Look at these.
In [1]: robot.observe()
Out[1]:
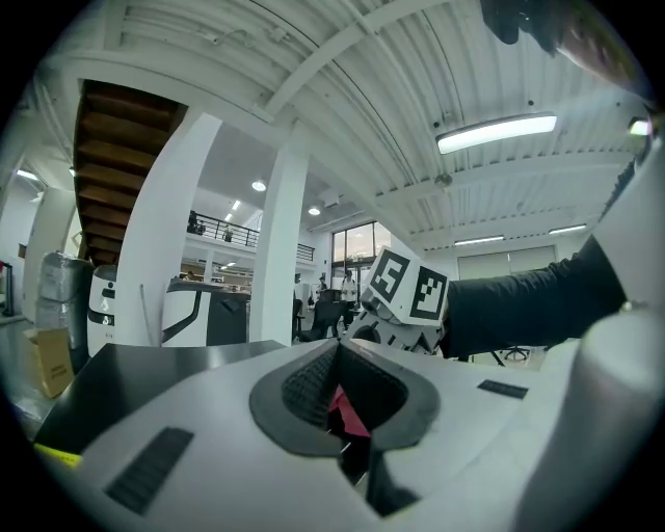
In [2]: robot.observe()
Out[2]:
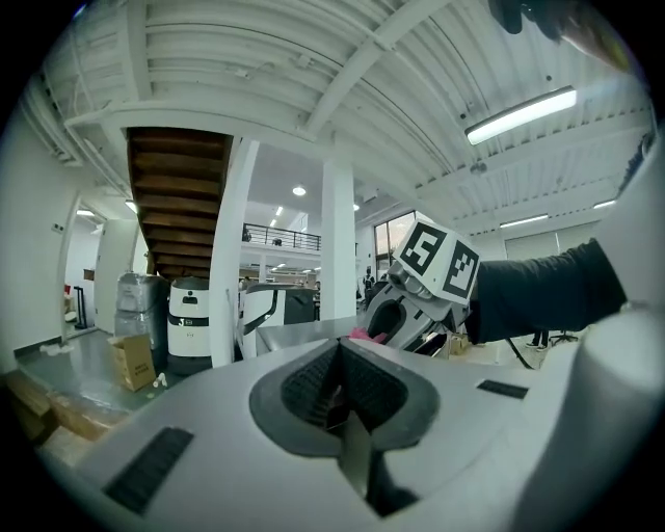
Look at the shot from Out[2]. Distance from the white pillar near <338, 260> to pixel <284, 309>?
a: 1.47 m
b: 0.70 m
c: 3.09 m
b
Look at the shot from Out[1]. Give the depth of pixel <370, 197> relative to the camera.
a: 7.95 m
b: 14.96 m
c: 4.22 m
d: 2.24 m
d
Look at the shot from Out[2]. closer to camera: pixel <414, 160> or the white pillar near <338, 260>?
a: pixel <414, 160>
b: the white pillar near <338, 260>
b
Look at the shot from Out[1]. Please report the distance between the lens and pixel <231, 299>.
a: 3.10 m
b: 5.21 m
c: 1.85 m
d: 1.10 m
d
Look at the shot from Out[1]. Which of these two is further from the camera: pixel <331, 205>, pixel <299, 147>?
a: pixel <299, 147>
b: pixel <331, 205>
b
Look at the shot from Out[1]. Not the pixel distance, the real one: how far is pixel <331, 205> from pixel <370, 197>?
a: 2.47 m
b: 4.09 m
b
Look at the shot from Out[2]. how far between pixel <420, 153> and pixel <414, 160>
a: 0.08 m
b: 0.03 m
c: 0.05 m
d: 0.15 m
d
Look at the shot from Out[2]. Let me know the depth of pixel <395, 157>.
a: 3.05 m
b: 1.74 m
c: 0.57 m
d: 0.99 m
b
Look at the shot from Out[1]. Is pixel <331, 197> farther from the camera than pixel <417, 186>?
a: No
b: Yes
b
